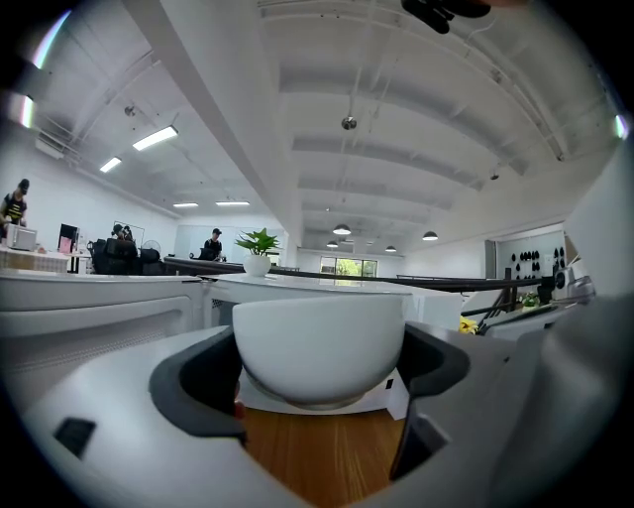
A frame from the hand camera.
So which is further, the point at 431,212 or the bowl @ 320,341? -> point at 431,212
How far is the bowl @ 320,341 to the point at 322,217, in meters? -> 5.894
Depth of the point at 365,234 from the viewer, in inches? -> 238.3
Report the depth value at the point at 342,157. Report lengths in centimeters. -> 311.7
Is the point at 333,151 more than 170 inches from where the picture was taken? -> nope
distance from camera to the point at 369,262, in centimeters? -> 596.3
